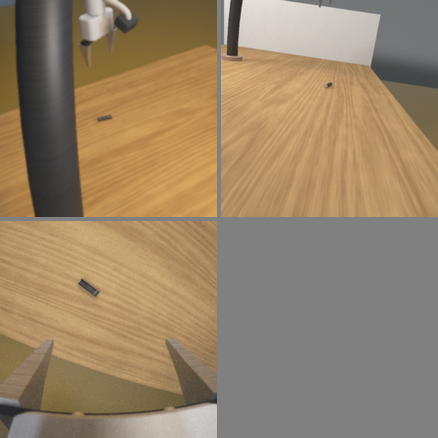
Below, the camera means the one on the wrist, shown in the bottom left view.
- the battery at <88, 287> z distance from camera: 345mm
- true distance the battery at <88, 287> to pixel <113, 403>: 1672mm
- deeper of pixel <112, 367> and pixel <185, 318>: Pixel <112, 367>
